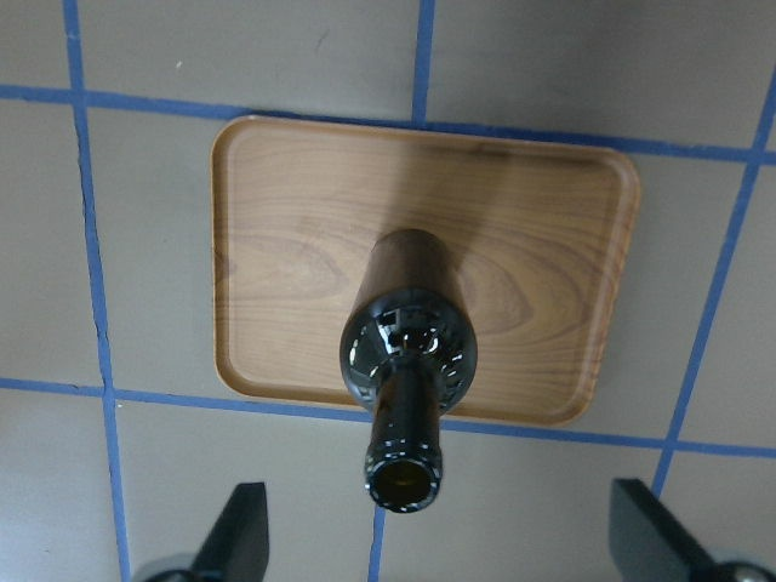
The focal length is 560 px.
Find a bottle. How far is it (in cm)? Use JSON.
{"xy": [408, 346], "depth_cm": 26.3}
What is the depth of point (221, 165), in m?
0.413
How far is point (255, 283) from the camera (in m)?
0.445
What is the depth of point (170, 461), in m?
0.506
